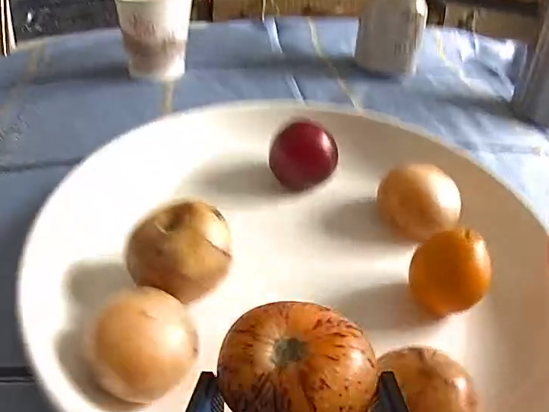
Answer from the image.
Tell me how wide the yellow-orange round fruit at (x=452, y=265) is. Reply in plain English.
Close to 3.8cm.

Does the yellow-orange round fruit at (x=452, y=265) or the white plate sit farther from the camera? Reply in plain English.
The white plate.

Taking depth into account, what's the distance between the yellow-orange round fruit at (x=452, y=265) and the white plate at (x=321, y=245)? Reply in plain English.
~7.3cm

